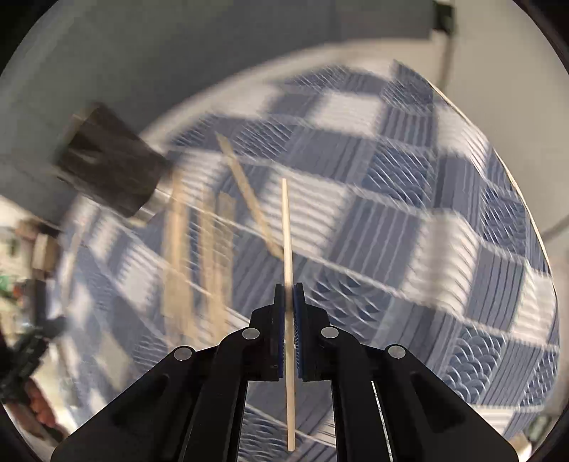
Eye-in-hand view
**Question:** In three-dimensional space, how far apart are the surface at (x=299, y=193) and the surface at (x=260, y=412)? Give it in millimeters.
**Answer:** 198

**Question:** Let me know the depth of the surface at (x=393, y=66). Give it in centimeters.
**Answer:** 23.1

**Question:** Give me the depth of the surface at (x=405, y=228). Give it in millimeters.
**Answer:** 160

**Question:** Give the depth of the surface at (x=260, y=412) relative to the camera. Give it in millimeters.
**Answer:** 139

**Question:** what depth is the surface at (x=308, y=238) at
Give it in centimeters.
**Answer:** 18.1

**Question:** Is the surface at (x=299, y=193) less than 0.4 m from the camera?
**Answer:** yep

